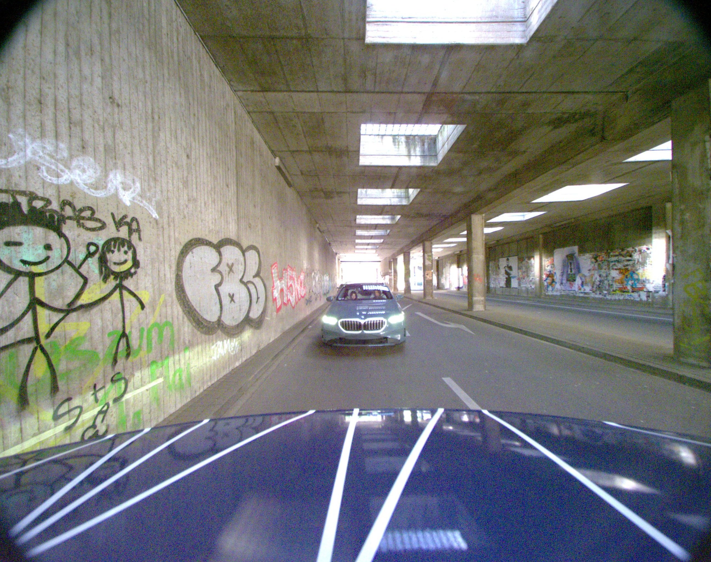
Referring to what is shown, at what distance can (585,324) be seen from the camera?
332 inches

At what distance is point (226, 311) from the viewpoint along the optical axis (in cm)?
412

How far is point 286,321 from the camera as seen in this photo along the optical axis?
25.3ft

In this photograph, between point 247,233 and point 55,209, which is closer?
point 55,209

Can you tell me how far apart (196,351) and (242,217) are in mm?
2584

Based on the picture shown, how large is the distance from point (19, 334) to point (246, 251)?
3.55 m

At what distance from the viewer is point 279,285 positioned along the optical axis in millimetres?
7107

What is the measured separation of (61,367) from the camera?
71.1 inches

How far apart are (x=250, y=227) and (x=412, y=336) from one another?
522cm

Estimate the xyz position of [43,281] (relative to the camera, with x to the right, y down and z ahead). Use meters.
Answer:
(-2.14, -0.01, 1.71)

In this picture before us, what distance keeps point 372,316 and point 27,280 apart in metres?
4.60

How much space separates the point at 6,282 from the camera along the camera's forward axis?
154 centimetres

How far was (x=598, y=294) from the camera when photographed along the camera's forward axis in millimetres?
13702

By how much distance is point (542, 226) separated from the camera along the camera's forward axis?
16518 mm

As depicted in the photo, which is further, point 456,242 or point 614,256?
point 456,242

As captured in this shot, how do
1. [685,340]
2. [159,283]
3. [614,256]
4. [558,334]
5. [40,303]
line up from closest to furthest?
[40,303], [159,283], [685,340], [558,334], [614,256]

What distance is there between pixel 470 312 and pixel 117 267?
11.1 meters

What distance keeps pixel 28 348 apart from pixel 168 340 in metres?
1.25

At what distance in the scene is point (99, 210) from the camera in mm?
2108

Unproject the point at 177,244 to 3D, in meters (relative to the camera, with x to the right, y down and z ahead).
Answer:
(-2.18, -0.48, 3.04)

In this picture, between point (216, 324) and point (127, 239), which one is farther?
point (216, 324)

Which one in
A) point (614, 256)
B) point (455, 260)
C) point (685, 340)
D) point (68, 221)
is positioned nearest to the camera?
point (68, 221)

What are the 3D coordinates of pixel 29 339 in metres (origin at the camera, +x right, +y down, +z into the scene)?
(-2.15, 0.37, 1.64)
